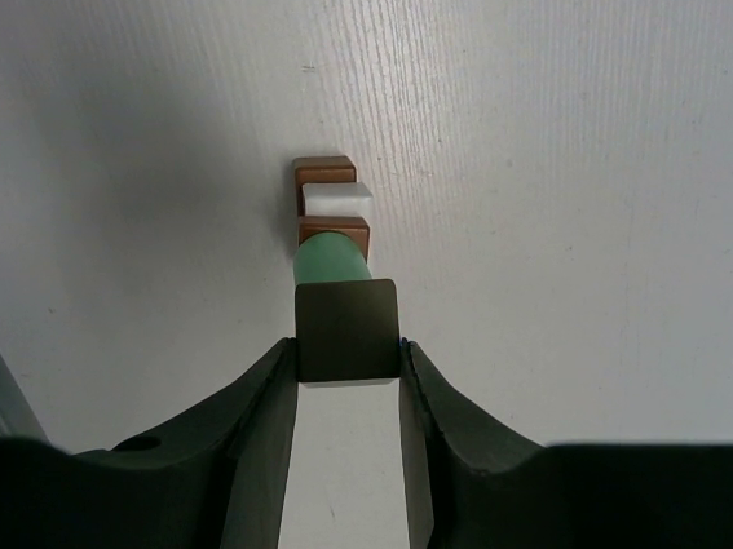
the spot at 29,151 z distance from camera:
25.0cm
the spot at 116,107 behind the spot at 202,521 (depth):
18.3cm
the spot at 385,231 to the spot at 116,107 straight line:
15.1cm
